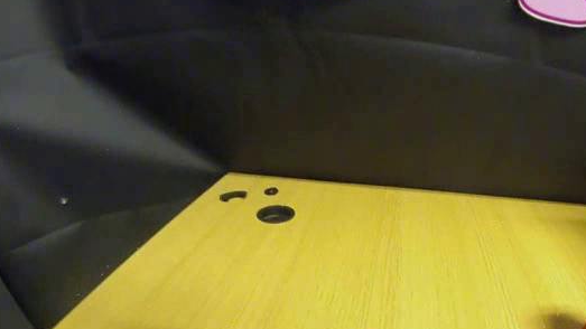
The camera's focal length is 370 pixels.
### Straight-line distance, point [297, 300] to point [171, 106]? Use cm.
39.3

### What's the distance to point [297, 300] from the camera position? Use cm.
32.7

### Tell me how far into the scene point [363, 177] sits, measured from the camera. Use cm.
56.4

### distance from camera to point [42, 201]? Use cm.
51.2

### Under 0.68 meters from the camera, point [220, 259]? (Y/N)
Y.

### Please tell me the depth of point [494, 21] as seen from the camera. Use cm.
37.3

